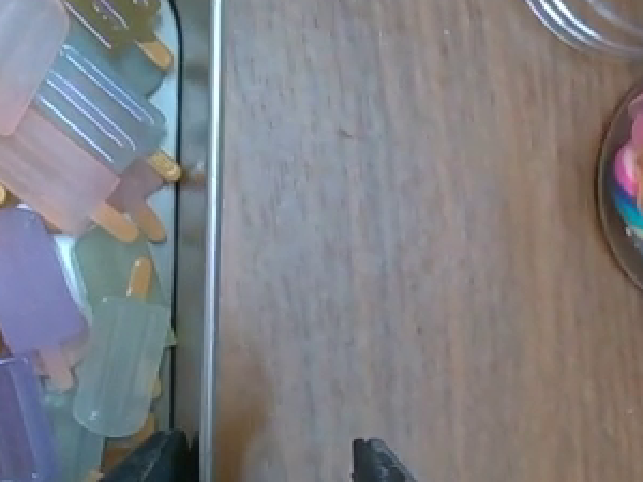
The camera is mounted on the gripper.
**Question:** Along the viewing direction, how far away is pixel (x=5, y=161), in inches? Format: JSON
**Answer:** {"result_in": 6.0}

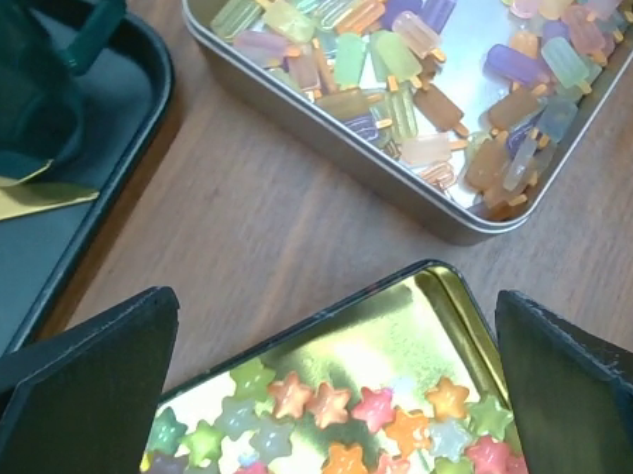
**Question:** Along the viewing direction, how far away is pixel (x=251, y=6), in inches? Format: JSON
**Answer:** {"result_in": 11.2}

